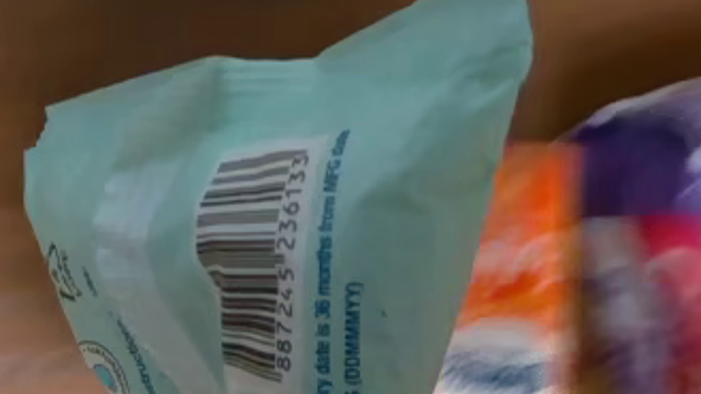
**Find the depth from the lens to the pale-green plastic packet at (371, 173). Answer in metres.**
0.08 m

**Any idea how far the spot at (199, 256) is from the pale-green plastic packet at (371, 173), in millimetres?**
27 mm

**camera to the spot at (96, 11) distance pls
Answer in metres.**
0.18 m

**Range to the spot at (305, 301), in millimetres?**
73 mm

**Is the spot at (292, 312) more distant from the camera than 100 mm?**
no

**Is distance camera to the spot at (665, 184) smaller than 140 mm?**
no

